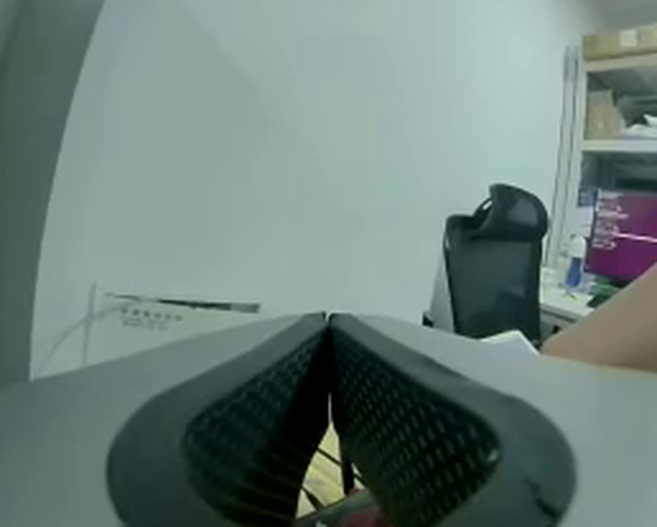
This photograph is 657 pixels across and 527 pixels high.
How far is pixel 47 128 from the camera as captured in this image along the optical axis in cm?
51.0

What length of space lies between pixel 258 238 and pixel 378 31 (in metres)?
0.521

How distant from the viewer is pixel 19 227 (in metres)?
0.546

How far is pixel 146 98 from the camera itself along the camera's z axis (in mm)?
553

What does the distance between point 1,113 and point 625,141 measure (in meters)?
2.192

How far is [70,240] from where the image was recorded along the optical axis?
568mm

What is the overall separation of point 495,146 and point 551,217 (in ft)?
2.148

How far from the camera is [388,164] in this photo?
85.4 centimetres

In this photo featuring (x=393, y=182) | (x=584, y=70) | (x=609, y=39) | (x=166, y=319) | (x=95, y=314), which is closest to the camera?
(x=95, y=314)

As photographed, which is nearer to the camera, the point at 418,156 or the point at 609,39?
the point at 418,156

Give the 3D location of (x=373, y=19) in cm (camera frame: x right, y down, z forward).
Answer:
(10.0, -52.7, 71.8)

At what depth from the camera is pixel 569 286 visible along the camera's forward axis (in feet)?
4.955

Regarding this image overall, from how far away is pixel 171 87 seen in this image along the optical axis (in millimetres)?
567

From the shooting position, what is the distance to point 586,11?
169.8 cm

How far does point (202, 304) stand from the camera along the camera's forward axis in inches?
28.05

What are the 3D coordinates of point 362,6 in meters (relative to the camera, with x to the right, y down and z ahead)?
(0.076, -0.546, 0.696)

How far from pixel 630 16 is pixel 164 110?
2.864 m

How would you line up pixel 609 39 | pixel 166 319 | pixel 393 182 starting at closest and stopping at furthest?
pixel 166 319 → pixel 393 182 → pixel 609 39

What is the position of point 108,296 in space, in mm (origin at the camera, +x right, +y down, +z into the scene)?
(-365, 74, 625)

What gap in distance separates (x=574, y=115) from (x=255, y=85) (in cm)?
173.1

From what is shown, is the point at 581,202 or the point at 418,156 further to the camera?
the point at 581,202

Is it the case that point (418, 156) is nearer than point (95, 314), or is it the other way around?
point (95, 314)

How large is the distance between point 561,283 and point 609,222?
323 mm
